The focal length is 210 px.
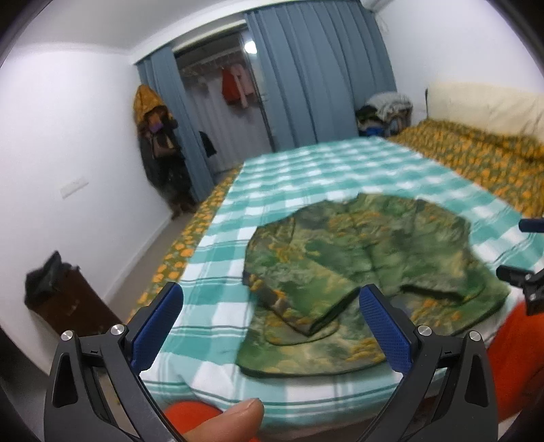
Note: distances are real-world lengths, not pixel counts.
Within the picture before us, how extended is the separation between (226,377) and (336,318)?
224mm

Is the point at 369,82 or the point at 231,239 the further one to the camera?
the point at 369,82

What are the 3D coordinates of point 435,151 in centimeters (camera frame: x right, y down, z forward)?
(108.1, -49.0, 99.4)

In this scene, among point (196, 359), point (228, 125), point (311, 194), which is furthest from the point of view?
point (228, 125)

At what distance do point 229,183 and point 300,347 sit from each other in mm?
1212

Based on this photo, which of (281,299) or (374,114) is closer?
(281,299)

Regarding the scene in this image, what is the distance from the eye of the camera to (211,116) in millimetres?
3030

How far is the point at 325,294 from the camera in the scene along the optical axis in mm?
369

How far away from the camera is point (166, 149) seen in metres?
2.136

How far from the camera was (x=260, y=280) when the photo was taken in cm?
42.2

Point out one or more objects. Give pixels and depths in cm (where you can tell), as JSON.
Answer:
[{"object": "green patterned garment", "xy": [367, 258], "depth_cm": 44.9}, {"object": "orange sleeve", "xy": [513, 357]}, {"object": "orange floral bedspread", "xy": [476, 153]}, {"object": "bed", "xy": [306, 177], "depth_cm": 112.1}, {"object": "cream pillow", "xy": [486, 105]}, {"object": "teal-and-white checked sheet", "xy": [323, 170], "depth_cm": 116.0}]

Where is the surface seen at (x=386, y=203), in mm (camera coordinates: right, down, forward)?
(393, -76, 630)

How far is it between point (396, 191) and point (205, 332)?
84.5 cm

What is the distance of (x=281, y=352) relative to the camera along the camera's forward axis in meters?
0.301

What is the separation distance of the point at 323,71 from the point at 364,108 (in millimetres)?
693

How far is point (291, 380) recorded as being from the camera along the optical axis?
26.9 cm

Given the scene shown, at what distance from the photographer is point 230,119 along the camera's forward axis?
3064mm

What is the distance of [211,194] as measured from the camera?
1243 millimetres
